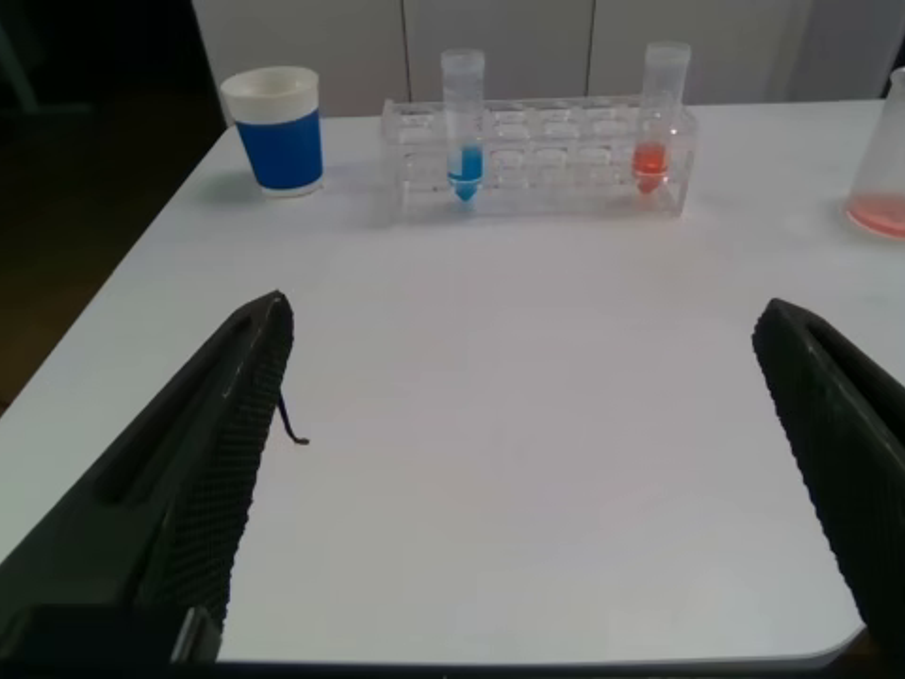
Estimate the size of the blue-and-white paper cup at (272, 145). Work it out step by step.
Real size: about 10.6 cm
Edges: (268, 69), (275, 195)
Size in pixels = sqrt((275 - 268)^2 + (195 - 69)^2) = 126 px
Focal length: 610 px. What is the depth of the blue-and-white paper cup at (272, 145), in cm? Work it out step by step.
Distance from the camera = focal length * real size / size in pixels = 610 * 10.6 / 126 = 51.3 cm
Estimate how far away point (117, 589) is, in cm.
6.3
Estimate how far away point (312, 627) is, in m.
0.247
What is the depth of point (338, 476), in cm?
30.3
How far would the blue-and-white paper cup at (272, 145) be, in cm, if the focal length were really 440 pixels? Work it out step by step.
Distance from the camera = focal length * real size / size in pixels = 440 * 10.6 / 126 = 37.0 cm
